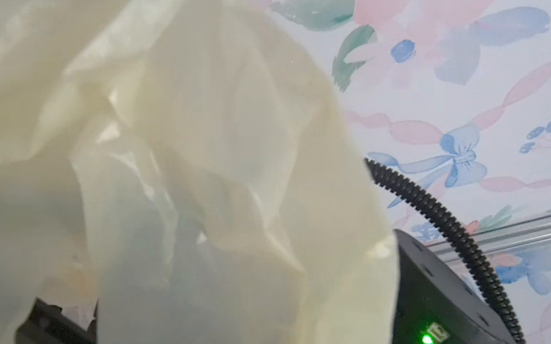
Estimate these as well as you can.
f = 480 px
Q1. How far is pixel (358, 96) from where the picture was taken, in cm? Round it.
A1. Roughly 66 cm

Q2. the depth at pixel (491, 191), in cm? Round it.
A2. Roughly 87 cm

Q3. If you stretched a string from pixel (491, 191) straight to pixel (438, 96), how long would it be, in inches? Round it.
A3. Roughly 11 in

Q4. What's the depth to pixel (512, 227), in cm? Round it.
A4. Roughly 95 cm

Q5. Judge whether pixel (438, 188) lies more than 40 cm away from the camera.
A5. Yes

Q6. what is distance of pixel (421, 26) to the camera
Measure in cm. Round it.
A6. Roughly 59 cm

